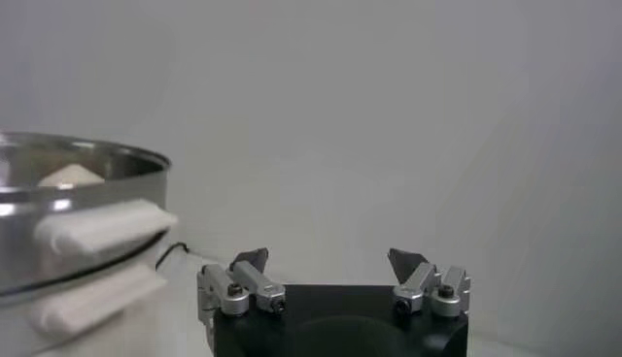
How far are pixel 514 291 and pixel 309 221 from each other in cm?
31.7

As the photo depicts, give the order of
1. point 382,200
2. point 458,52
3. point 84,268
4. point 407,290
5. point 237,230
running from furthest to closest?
point 237,230
point 382,200
point 458,52
point 84,268
point 407,290

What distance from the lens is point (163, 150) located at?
2.041 feet

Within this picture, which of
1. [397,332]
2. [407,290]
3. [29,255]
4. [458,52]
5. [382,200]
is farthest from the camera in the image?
[382,200]

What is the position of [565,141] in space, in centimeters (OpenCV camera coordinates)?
(31.8, -4.9, 40.0)

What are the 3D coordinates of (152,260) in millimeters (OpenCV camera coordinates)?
(-161, 80, 314)

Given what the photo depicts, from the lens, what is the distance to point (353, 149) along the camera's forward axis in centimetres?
49.4

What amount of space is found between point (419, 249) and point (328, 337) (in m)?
0.388

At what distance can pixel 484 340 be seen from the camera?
47.4 centimetres

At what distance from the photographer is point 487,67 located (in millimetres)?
417

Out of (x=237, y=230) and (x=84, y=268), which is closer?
(x=84, y=268)

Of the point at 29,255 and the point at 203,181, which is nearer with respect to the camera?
the point at 29,255

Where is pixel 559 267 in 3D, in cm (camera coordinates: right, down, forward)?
(33.0, 11.8, 42.5)

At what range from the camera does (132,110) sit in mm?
634

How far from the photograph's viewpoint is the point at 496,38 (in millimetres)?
410

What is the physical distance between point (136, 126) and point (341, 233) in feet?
1.513

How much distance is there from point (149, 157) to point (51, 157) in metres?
0.140

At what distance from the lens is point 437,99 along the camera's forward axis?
44.2 centimetres

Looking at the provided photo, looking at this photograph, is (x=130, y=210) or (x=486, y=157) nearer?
(x=130, y=210)

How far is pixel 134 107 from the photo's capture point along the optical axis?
632 millimetres

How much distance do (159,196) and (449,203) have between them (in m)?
0.376

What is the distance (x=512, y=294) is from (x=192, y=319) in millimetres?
448

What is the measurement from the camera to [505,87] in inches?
16.27
